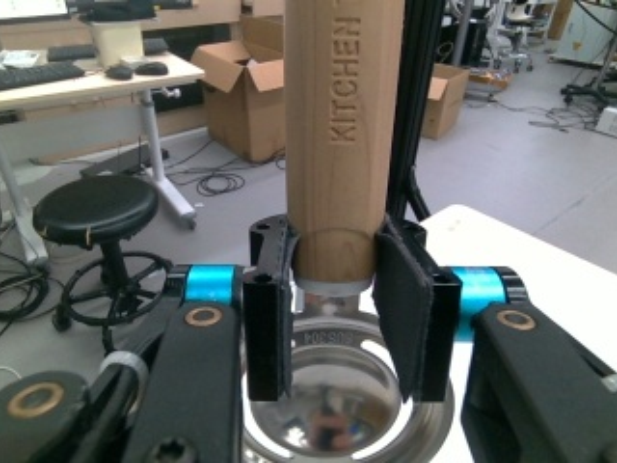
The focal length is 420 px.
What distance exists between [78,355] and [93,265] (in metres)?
0.28

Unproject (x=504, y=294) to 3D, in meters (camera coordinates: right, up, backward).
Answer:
(0.037, -0.012, -0.081)

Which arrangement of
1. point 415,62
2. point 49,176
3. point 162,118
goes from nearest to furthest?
1. point 415,62
2. point 49,176
3. point 162,118

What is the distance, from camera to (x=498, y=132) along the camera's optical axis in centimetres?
287.8

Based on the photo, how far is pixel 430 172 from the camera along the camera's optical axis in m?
2.34

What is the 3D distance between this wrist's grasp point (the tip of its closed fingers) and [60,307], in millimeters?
1392

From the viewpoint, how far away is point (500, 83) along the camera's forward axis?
3.61 m

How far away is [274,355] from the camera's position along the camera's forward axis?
8.0 cm

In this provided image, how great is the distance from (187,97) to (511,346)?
272.0 cm

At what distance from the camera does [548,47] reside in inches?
191.91

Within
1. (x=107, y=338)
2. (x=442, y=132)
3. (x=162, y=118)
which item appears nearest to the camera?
(x=107, y=338)

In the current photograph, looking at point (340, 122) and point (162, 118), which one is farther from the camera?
point (162, 118)

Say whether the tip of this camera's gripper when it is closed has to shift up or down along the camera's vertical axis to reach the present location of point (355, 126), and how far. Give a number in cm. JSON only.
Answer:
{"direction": "up", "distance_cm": 2.9}

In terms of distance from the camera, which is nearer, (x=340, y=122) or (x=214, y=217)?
(x=340, y=122)

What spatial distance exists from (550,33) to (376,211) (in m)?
5.95

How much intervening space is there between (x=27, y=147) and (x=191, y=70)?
0.76m

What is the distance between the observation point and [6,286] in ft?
4.53

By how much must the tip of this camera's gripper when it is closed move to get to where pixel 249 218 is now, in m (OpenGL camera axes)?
(-0.267, 0.062, -1.720)

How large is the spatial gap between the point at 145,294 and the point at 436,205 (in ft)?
4.57

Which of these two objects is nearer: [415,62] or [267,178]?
[415,62]

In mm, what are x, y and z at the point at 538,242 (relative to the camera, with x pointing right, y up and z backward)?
(360, -17, -666)

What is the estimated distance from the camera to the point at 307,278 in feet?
0.37

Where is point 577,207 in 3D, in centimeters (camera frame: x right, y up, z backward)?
(131.3, 11.8, -208.2)

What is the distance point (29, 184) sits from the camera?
6.552 feet

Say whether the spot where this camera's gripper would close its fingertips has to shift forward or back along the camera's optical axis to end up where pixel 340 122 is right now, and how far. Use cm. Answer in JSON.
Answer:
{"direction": "back", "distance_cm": 2.1}

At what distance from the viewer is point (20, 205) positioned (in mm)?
1611

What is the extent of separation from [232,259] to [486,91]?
119.85 inches
